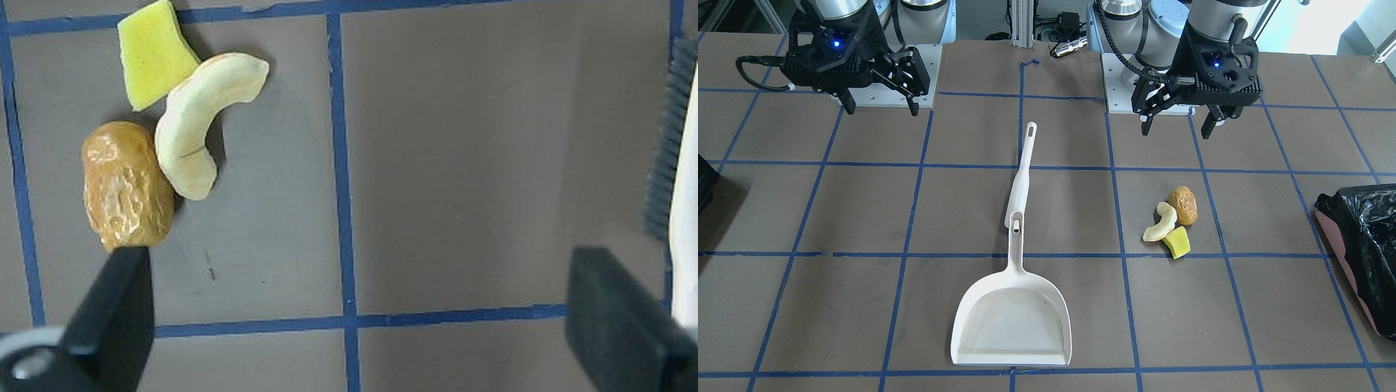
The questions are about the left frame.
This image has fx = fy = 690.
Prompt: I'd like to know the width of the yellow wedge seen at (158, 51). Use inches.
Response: 1.9 inches

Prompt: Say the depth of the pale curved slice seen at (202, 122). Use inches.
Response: 18.7 inches

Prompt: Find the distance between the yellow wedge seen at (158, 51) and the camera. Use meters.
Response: 0.488 meters

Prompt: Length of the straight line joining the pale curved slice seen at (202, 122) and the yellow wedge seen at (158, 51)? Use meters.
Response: 0.062 meters

